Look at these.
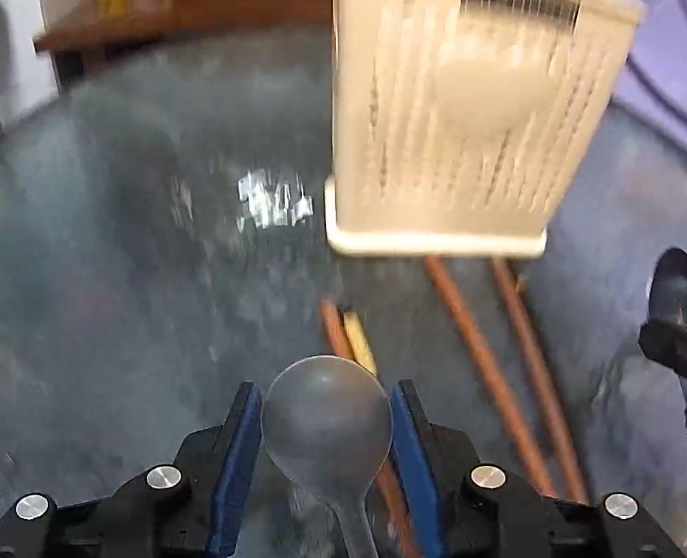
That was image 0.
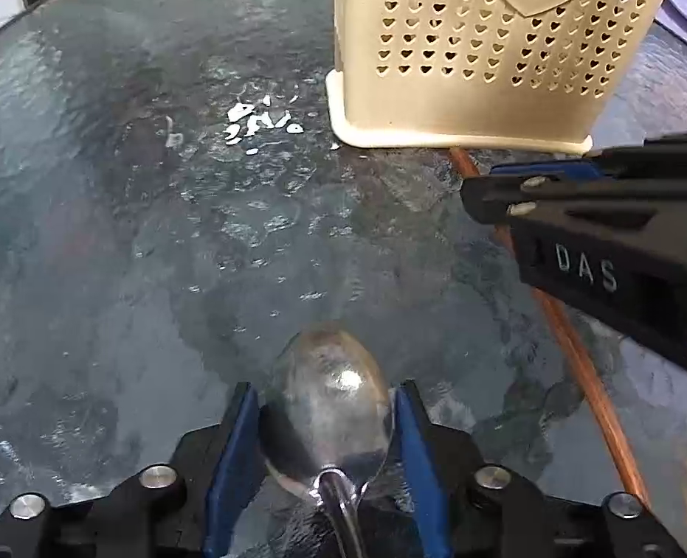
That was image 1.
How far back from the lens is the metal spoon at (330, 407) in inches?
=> around 4.4 inches
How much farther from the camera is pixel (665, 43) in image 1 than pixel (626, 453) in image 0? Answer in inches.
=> 6.2 inches
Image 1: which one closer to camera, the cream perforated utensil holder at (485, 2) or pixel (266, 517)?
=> pixel (266, 517)
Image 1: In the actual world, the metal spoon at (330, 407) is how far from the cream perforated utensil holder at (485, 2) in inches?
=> around 5.6 inches
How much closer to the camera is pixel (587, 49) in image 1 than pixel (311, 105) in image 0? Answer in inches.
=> 8.6 inches
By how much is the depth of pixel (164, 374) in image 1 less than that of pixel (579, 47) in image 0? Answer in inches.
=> 1.1 inches
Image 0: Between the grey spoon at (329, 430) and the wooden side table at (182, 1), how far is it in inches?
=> around 31.7 inches
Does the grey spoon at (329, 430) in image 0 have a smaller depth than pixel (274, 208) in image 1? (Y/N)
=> Y
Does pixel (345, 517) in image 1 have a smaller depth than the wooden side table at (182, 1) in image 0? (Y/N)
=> Y
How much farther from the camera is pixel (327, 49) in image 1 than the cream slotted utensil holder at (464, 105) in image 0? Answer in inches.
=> 2.2 inches
